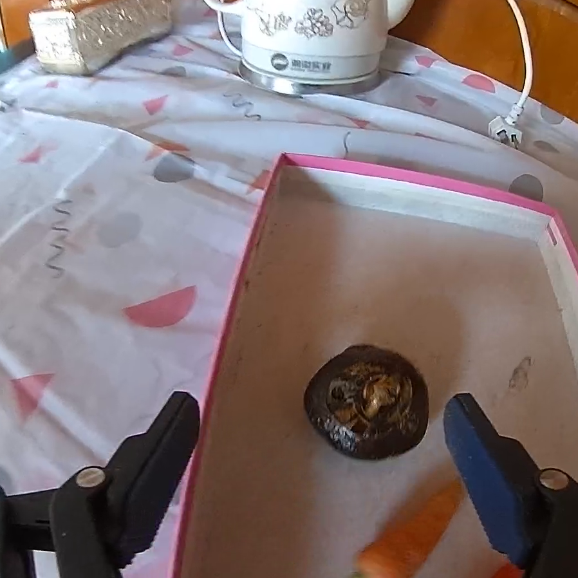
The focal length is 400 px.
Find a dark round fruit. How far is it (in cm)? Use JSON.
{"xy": [367, 401], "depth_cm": 14.0}
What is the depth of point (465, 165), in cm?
26.8
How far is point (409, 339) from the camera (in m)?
0.187
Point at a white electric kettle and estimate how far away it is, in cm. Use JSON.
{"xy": [315, 13], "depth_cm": 27.8}
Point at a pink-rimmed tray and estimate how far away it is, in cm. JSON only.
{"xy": [237, 308], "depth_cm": 16.2}
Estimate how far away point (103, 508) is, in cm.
6.2
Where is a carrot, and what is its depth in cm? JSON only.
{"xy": [410, 539], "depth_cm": 12.4}
